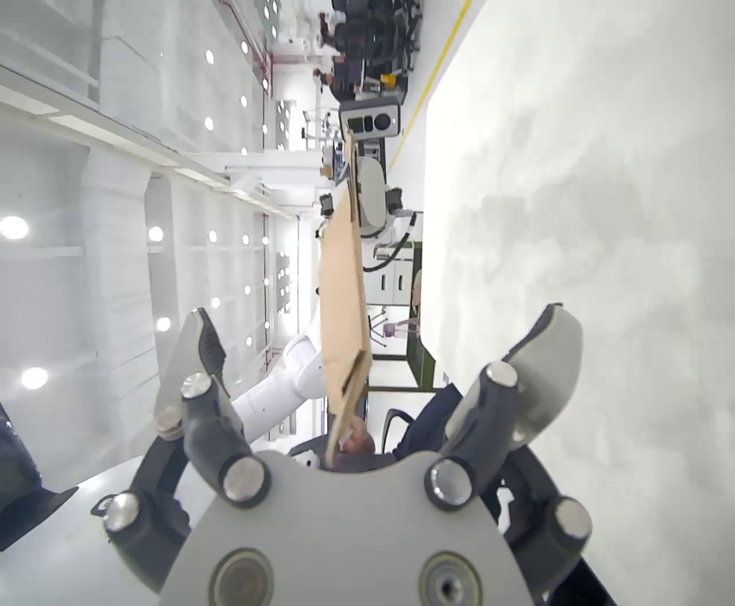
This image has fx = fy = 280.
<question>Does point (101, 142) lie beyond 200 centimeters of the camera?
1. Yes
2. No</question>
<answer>1.</answer>
